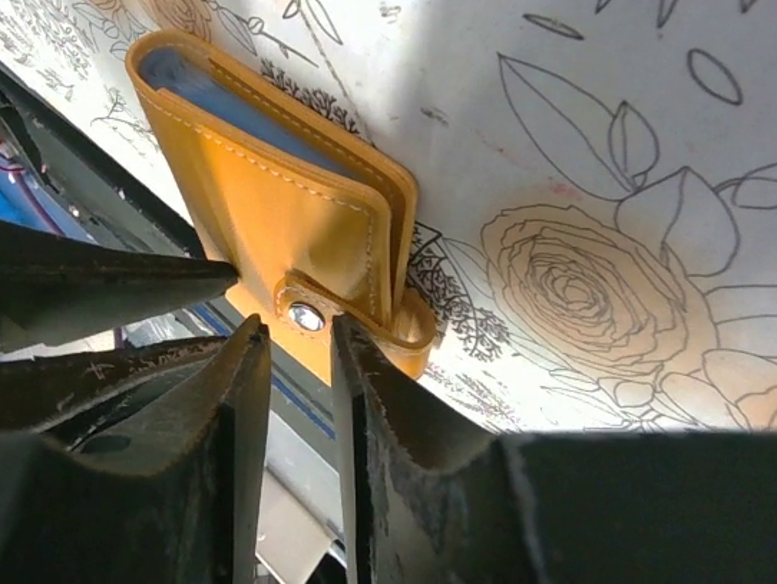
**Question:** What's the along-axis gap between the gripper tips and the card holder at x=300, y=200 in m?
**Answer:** Around 0.007 m.

